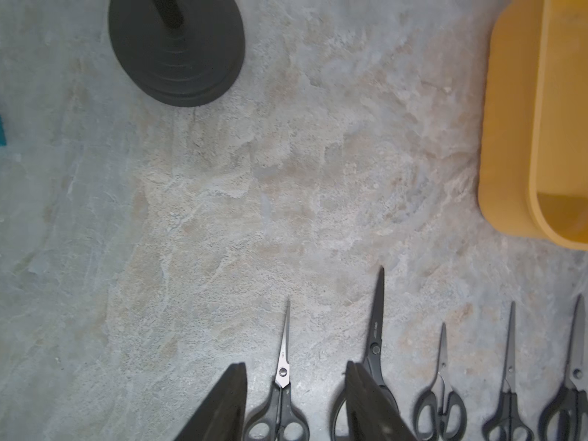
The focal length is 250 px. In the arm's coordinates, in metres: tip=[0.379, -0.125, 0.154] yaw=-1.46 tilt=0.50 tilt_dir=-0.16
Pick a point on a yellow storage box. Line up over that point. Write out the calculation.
Yellow storage box: pixel (570, 181)
Spot straight below the gripper: (280, 283)
Gap right in the picture ≈ 0.315 m
Gap up in the picture ≈ 0.097 m
Picture right, in the arm's axes = (cos(yaw), sin(yaw)) = (cos(-1.46), sin(-1.46)) = (0.111, -0.994)
Picture up, in the arm's axes = (-sin(yaw), cos(yaw)) = (0.994, 0.111)
Move = gap right × picture right + gap up × picture up = 0.315 × (0.111, -0.994) + 0.097 × (0.994, 0.111) = (0.131, -0.302) m
Goal = tip + move = (0.379, -0.125) + (0.131, -0.302) = (0.510, -0.427) m
Distance to move = √(0.131² + (-0.302)²) = 0.329 m
Lined up before the move (within 0.02 m)? 0.329 ≥ 0.02, so no
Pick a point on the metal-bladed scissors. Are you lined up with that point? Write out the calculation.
Metal-bladed scissors: pixel (276, 414)
Spot straight below the gripper: (280, 283)
Gap right in the picture ≈ -0.004 m
Gap up in the picture ≈ -0.113 m
Picture right, in the arm's axes = (cos(yaw), sin(yaw)) = (cos(-1.46), sin(-1.46)) = (0.111, -0.994)
Picture up, in the arm's axes = (-sin(yaw), cos(yaw)) = (0.994, 0.111)
Move = gap right × picture right + gap up × picture up = -0.004 × (0.111, -0.994) + (-0.113) × (0.994, 0.111) = (-0.113, -0.009) m
Goal = tip + move = (0.379, -0.125) + (-0.113, -0.009) = (0.266, -0.134) m
Distance to move = √((-0.113)² + (-0.009)²) = 0.113 m
Lined up (within 0.02 m)? 0.113 ≥ 0.02, so no
